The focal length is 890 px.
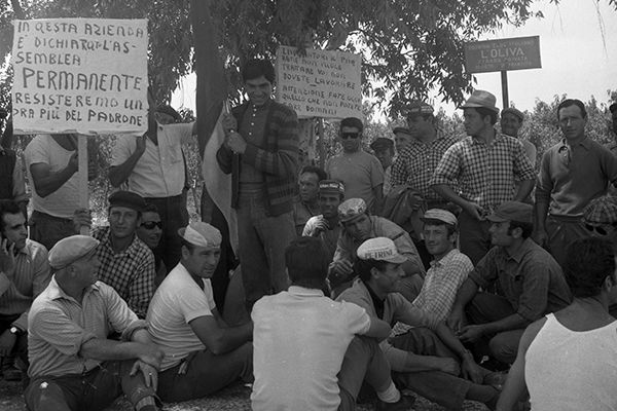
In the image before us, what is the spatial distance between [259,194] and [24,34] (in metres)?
1.98

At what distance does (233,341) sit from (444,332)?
1303mm

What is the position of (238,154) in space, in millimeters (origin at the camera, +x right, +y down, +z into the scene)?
(-505, -365, 6348)

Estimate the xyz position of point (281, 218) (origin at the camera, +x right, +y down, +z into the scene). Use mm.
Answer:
(-194, 91, 6301)

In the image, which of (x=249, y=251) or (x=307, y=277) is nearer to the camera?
(x=307, y=277)

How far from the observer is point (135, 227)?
6207 mm

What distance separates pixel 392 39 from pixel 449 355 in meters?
8.31

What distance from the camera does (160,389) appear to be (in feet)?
17.6

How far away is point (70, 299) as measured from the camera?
16.7 ft

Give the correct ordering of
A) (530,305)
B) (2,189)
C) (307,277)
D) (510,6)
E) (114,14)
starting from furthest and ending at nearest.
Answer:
(510,6) → (114,14) → (2,189) → (530,305) → (307,277)

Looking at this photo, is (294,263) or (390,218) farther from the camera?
(390,218)

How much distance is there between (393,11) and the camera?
27.0 feet

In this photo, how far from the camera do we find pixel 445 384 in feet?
16.7

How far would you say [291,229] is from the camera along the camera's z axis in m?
6.32

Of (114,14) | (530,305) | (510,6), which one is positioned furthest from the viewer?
(510,6)

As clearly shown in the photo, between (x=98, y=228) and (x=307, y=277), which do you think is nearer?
(x=307, y=277)

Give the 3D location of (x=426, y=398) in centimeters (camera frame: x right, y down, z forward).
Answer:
(69, 114, 521)

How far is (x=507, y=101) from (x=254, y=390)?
554 cm

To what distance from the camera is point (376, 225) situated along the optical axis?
20.9 feet

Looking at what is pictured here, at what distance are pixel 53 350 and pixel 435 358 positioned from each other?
220 centimetres

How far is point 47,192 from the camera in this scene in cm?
661

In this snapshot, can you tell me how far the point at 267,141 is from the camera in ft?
20.8

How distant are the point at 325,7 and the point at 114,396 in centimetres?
400
